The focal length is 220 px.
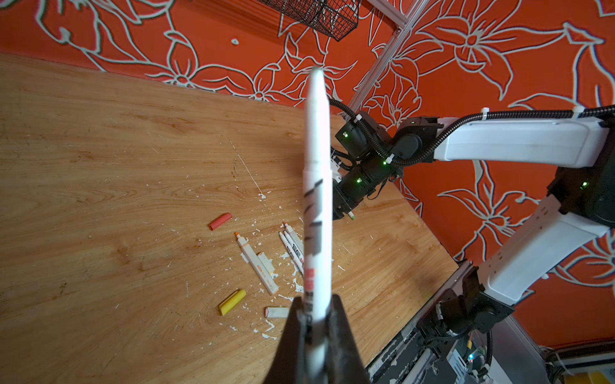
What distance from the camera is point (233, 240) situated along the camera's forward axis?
0.38 metres

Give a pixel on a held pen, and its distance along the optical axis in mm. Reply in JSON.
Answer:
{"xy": [318, 199], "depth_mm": 76}

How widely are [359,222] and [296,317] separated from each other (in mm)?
523

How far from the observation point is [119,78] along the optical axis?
49.0 centimetres

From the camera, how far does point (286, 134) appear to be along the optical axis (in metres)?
0.67

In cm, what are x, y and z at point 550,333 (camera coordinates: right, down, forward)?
(66.2, 39.0, 59.9)

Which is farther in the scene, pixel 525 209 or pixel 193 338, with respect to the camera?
pixel 525 209

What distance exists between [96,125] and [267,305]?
432mm

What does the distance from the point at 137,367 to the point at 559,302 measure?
932mm

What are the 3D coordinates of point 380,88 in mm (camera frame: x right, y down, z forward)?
(289, -384, 924)

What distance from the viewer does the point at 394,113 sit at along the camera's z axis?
0.89 m

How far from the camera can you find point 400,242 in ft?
2.01

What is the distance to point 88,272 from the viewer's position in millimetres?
269

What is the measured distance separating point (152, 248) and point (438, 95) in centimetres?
89.4

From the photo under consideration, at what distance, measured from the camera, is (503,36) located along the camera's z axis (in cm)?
61.9

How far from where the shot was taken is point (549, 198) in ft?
1.12

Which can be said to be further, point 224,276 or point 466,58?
point 466,58
